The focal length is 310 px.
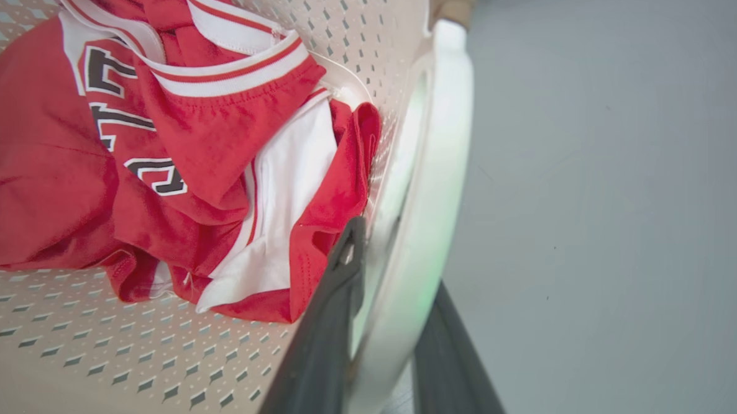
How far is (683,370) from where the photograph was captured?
0.26 m

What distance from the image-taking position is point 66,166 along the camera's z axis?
177 millimetres

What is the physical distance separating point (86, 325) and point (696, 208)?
0.47 m

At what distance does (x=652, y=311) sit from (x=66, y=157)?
0.46 meters

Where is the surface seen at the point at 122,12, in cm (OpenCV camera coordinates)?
(-16.2, -12.8, 19.7)

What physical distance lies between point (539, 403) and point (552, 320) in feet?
0.23

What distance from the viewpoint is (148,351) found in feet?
0.51

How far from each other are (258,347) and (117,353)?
6.7cm

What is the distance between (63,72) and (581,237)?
404 mm

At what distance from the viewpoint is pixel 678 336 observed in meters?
0.26

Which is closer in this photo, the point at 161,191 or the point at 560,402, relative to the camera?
the point at 161,191

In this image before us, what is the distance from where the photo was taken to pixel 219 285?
0.591 ft

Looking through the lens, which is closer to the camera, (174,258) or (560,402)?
(174,258)

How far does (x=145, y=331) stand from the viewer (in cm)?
16.6

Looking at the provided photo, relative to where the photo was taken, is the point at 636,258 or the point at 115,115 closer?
the point at 115,115

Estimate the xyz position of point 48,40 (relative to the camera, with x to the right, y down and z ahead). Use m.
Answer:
(-0.205, -0.107, 0.188)

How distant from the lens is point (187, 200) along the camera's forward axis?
0.592ft

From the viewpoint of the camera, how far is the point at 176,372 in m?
0.15

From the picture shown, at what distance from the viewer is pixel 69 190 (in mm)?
177

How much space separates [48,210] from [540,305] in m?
0.36

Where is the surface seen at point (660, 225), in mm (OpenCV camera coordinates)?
(265, 16, 264)
